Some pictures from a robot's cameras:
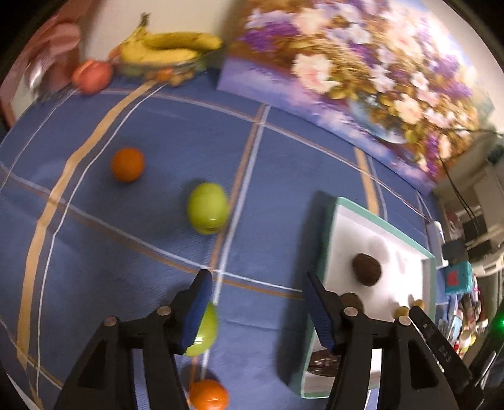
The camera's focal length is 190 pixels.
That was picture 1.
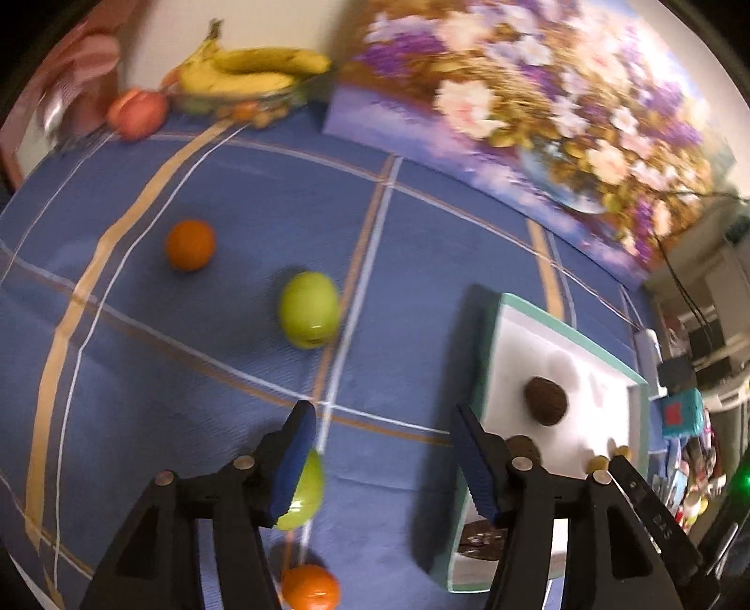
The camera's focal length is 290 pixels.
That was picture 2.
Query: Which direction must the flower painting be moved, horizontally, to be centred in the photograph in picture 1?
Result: left
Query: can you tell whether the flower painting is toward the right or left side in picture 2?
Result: right
